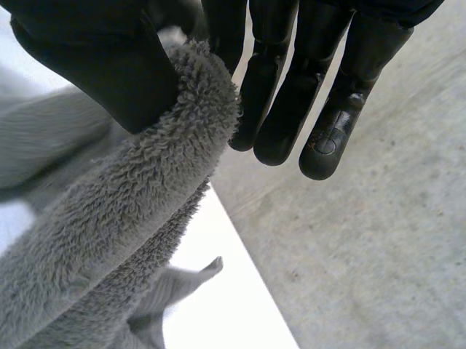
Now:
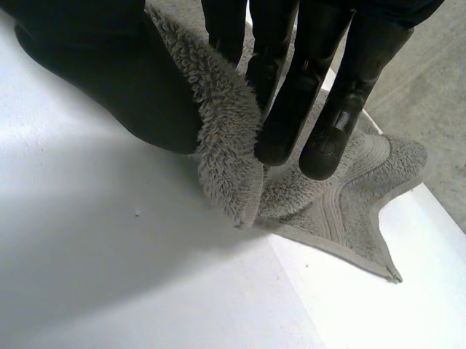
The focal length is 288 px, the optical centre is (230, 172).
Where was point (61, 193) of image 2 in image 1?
out of view
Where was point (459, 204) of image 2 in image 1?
[288, 305]
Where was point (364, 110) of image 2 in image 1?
[227, 215]
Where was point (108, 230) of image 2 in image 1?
out of view
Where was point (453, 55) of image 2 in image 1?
[288, 185]
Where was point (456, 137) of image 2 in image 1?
[288, 248]
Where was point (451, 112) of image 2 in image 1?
[285, 227]
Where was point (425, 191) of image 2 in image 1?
[264, 292]
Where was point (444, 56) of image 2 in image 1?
[282, 184]
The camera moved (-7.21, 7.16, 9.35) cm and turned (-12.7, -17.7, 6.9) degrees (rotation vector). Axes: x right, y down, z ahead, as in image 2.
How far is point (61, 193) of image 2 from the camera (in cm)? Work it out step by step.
Match in image 1: out of view, so can't triangulate
Estimated depth ≈ 13.5 cm
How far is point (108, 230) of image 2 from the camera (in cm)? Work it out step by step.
Match in image 1: out of view, so can't triangulate
Estimated depth ≈ 13.6 cm
